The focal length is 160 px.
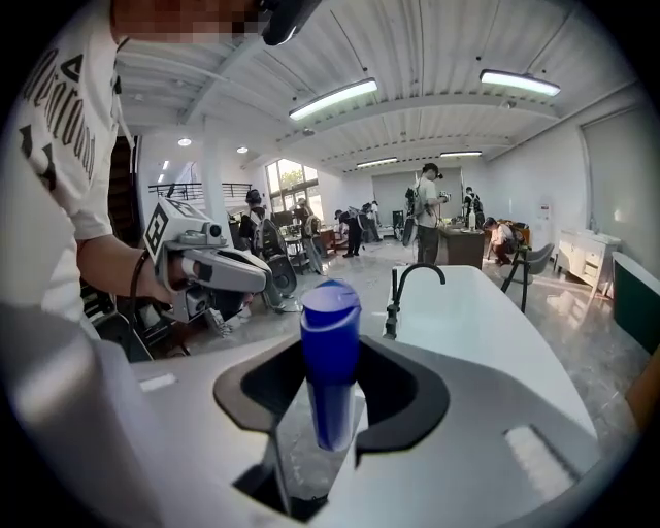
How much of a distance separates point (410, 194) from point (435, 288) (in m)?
1.390

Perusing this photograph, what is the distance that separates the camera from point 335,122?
2.260 meters

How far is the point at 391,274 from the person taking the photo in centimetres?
272.1

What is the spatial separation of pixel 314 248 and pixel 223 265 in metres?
3.033

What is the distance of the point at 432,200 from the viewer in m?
1.701

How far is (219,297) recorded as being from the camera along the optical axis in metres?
0.178

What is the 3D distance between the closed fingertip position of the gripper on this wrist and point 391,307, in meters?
0.677

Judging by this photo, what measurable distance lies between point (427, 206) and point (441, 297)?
3.875ft

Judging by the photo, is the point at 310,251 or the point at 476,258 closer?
the point at 476,258

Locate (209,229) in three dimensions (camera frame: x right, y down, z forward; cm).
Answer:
(-16.5, -4.2, 17.6)

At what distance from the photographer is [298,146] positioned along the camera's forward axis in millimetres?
3219

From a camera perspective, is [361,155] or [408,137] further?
[361,155]

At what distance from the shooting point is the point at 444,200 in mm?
1719

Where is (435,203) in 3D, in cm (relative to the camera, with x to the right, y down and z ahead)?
(131.6, -72.4, 170.5)

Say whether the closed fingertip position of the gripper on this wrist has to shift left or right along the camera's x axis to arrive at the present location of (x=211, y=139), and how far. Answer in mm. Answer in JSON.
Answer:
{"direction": "left", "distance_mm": 1779}

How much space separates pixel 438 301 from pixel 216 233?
5.157ft

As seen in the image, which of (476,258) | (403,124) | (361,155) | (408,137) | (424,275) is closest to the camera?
(424,275)

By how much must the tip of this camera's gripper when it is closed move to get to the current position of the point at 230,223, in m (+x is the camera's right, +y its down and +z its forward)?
(-1.752, -0.698, 2.272)

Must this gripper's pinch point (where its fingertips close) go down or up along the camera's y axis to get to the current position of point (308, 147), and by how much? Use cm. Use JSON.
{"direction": "up", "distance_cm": 286.6}

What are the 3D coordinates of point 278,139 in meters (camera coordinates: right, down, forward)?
(-1.163, -2.642, 2.804)

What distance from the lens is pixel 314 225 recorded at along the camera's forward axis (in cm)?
306.6

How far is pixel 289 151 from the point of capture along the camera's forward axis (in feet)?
10.636

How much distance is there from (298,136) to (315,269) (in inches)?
111.21

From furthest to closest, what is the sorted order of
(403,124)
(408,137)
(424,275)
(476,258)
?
(408,137) → (403,124) → (476,258) → (424,275)

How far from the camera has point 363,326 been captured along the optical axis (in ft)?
5.067

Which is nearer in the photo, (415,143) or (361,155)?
(415,143)

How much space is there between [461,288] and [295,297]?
2.134m
